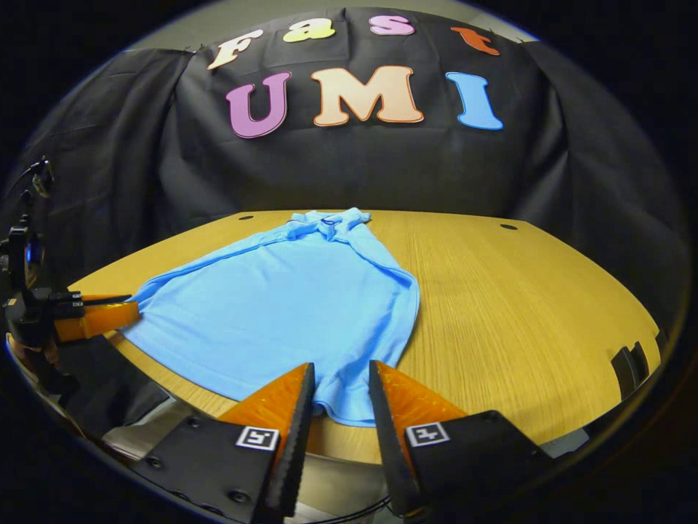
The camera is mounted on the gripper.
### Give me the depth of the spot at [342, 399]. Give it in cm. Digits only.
12.6

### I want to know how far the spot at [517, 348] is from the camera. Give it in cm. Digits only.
15.6

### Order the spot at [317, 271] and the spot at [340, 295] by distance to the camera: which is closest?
spot at [340, 295]

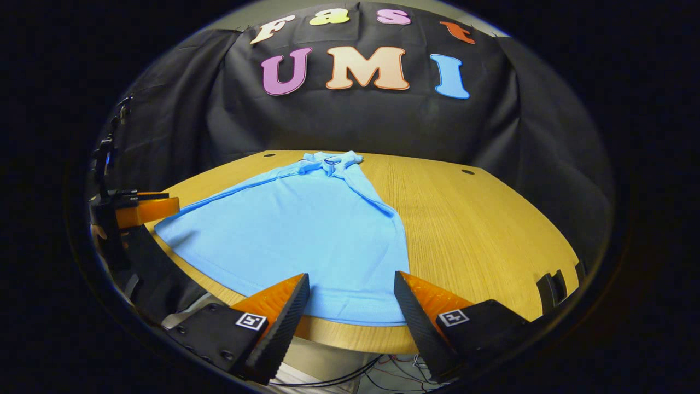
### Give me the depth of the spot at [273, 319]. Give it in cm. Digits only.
7.0

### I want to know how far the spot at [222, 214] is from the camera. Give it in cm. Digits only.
26.1

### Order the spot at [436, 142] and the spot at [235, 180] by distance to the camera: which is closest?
spot at [235, 180]

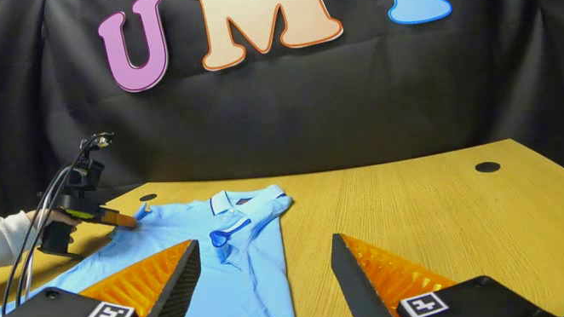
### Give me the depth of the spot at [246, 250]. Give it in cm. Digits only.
37.9

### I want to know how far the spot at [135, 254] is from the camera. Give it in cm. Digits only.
39.5

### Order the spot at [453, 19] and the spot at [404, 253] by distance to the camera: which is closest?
spot at [404, 253]

